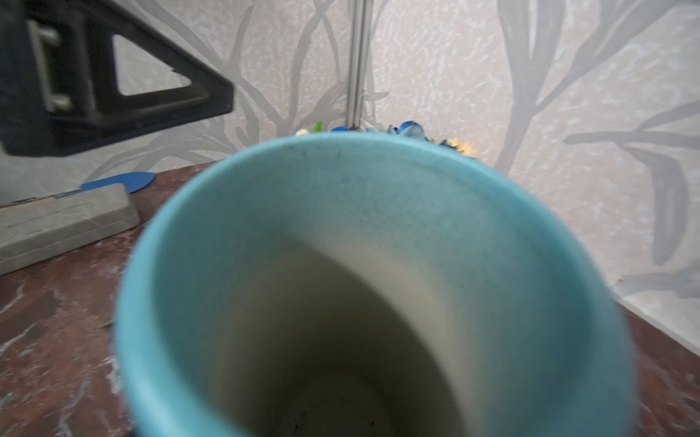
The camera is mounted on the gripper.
Depth of the surface at (90,412) from the viewer? Reply in plain English. The surface at (90,412) sits about 7.7 inches away.
How far back from the lens is the surface at (605,107)? Reply in plain English. Depth: 11.5 inches.
Looking at this photo, is the surface at (308,82) or the surface at (582,75) farther from where the picture was taken? Reply in plain English. Probably the surface at (308,82).
I need to know if the surface at (181,38) is closer than 7 inches to the camera. No
What's the camera depth reading for the surface at (517,85)? Reply in plain English. The camera is 14.1 inches from the surface at (517,85).
